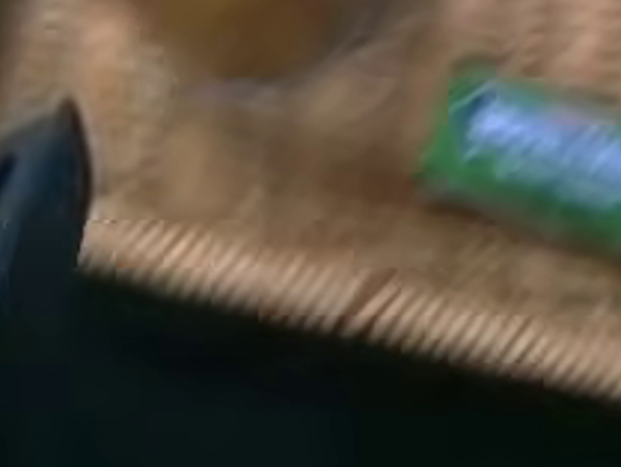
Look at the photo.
<question>Could you work out the distance between the small green packet at (595, 171) and point (31, 72)? Report lengths in mm. Answer in JSON.</question>
<answer>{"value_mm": 139}</answer>
<question>Could you work out the distance between point (390, 284) and point (459, 447)? Report lengths in mm. Answer in JSON.</question>
<answer>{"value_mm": 79}</answer>
<question>Could you work out the distance between point (521, 46) and point (176, 388)? Report lengths in mm. Answer in JSON.</question>
<answer>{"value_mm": 119}</answer>
<question>Could you work out the distance between point (467, 40) and point (331, 239)? Report lengths in mm. Answer in JSON.</question>
<answer>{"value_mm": 60}</answer>
<question>Which object has the greater depth, the small green packet at (595, 171) or point (390, 284)? Answer in JSON.</question>
<answer>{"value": "small green packet at (595, 171)"}</answer>
<question>Where along the depth axis is point (459, 447), counting from the camera? Report lengths in mm. Answer in JSON.</question>
<answer>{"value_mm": 234}</answer>
<question>Depth reading at point (331, 239)? Report lengths in mm. Answer in JSON.</question>
<answer>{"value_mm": 236}</answer>
